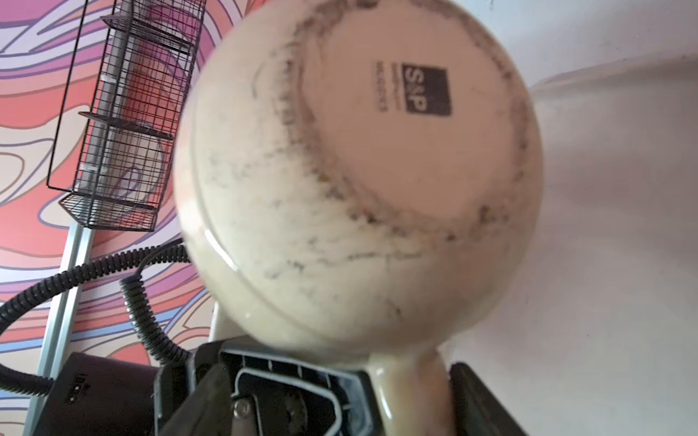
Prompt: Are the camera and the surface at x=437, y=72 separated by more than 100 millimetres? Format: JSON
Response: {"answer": false}

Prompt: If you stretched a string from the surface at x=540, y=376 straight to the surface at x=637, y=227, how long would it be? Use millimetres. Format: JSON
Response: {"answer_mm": 90}

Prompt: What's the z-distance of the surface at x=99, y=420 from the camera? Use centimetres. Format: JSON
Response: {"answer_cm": 18.4}

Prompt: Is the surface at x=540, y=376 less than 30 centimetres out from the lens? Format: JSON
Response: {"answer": true}

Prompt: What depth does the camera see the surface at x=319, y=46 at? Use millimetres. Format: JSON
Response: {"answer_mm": 67}

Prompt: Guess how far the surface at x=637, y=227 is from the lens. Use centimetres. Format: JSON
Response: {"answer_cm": 17.8}

